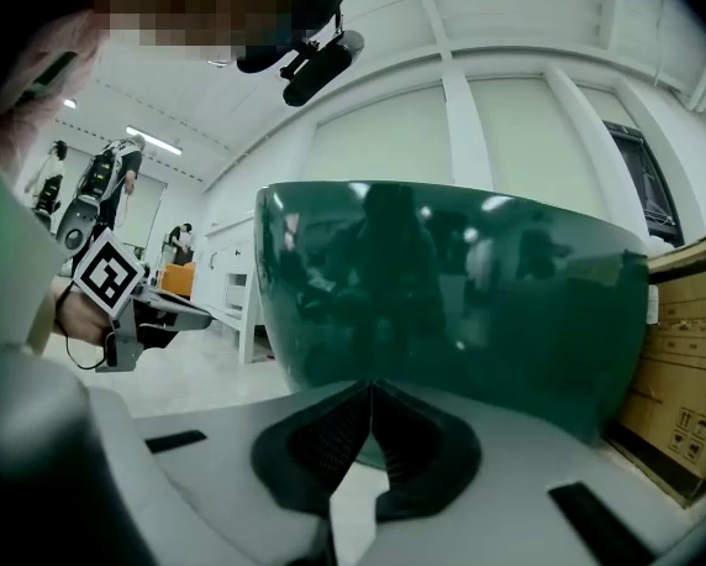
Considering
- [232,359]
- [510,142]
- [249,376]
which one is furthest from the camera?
[510,142]

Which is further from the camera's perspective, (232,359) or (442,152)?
(442,152)

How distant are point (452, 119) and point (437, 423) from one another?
204.9 cm

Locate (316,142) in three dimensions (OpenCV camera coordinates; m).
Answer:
(-0.485, -1.750, 2.019)

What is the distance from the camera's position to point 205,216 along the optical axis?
3.45 metres

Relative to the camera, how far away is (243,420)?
0.05m

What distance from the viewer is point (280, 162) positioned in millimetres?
2300

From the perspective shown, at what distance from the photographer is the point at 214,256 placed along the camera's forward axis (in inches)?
47.90

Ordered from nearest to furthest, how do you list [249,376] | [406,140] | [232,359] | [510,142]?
[249,376]
[232,359]
[510,142]
[406,140]

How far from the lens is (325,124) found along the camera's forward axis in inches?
79.87

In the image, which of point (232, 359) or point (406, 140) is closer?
point (232, 359)

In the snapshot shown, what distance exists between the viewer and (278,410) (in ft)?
0.21

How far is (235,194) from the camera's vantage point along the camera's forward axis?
285.4cm

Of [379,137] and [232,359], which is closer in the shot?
[232,359]

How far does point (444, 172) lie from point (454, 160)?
0.446 ft

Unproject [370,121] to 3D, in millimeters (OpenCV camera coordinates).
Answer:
(158, -1749, 1651)

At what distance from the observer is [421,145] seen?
54.27 inches

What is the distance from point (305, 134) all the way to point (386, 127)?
1.10 m

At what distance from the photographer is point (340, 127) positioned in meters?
1.87

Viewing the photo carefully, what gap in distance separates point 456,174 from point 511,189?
0.41 m

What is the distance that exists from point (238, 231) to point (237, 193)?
100.01 inches

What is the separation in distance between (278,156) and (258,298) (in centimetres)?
251.5

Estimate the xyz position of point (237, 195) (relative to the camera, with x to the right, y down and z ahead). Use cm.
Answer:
(-198.1, -146.9, 278.5)
